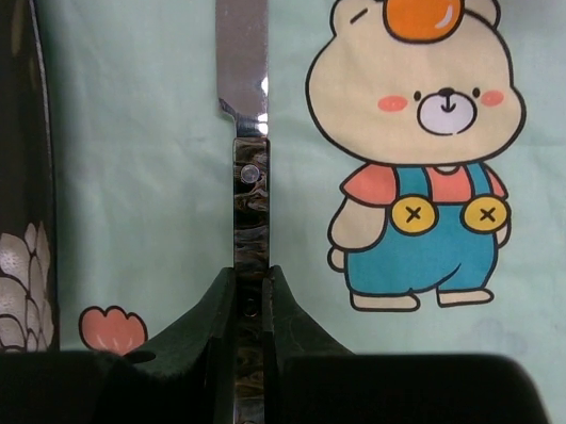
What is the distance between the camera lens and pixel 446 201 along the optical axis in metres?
0.153

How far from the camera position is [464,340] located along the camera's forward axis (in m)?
0.159

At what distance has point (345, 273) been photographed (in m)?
0.159

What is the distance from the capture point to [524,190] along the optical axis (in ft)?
0.495

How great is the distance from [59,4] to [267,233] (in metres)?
0.117

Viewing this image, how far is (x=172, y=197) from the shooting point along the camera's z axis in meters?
0.162

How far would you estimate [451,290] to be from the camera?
0.157 metres

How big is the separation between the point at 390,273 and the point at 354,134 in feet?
0.173

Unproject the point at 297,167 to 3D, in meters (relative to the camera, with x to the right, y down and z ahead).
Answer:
(0.005, -0.016, 0.156)

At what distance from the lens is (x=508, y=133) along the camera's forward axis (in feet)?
0.489

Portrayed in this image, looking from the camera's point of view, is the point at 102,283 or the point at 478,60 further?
the point at 102,283

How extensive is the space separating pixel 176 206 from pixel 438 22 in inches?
4.50

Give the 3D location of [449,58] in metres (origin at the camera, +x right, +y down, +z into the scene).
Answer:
(0.057, -0.053, 0.148)

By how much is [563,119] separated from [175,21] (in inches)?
5.56

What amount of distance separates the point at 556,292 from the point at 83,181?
183 mm

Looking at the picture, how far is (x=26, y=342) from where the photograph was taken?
0.510ft

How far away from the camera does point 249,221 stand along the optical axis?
0.471 feet

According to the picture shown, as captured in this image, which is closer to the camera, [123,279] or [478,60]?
[478,60]

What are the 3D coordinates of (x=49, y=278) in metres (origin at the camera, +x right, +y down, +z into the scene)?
(-0.082, 0.023, 0.143)
